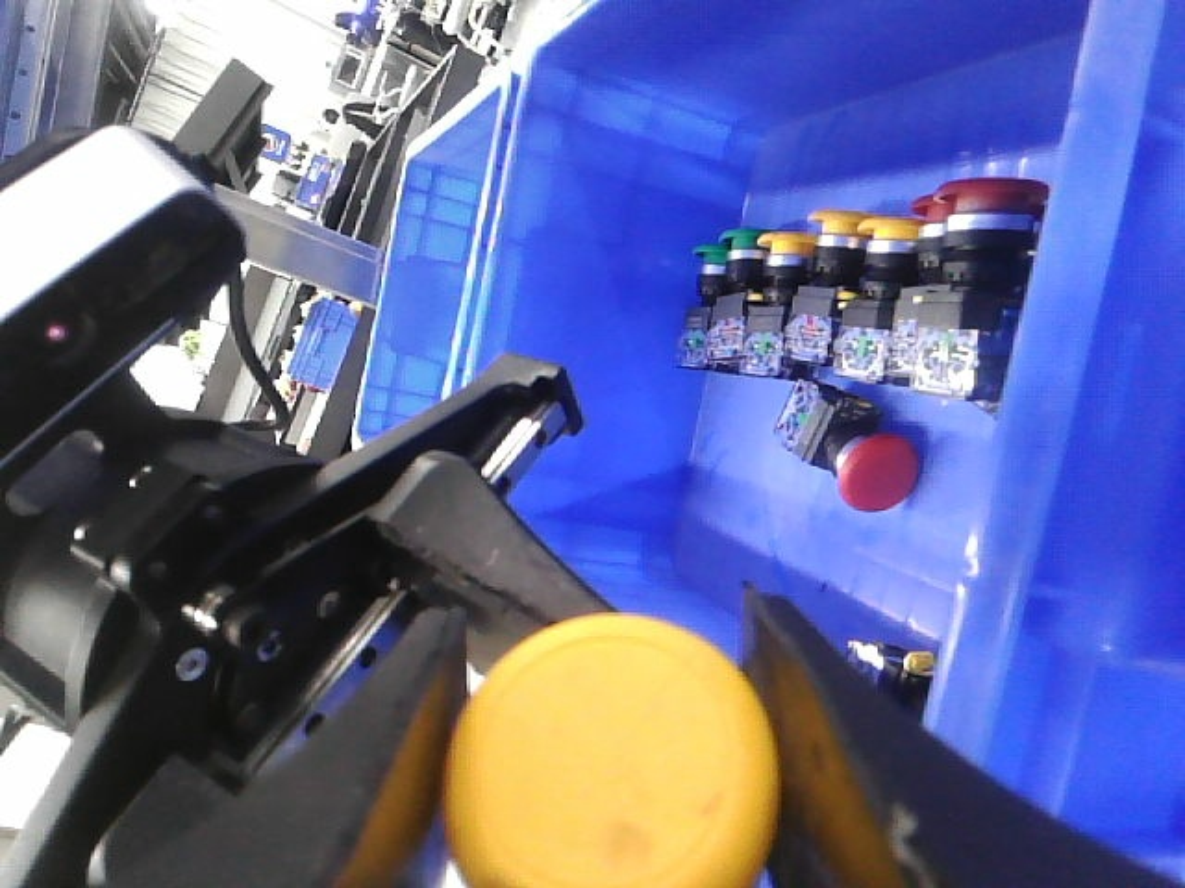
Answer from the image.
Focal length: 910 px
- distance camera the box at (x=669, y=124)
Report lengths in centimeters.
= 56.5
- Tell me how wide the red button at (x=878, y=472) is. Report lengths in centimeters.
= 3.5
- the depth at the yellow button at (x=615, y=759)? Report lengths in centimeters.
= 9.3
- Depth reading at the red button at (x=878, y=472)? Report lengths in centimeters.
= 40.9
